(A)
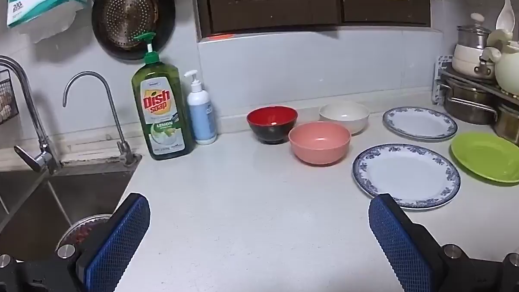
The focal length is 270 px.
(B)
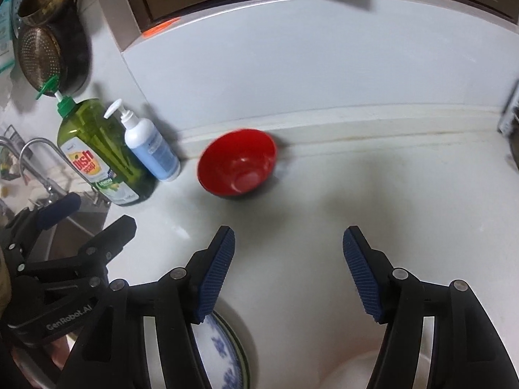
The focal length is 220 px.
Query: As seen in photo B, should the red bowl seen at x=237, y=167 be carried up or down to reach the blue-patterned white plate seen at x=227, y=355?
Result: Down
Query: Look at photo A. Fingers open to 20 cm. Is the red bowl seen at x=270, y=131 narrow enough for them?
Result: Yes
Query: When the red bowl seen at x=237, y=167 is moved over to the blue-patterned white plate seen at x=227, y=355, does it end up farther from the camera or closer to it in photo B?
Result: Closer
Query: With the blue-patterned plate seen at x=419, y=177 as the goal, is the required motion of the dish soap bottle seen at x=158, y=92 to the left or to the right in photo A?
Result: Right
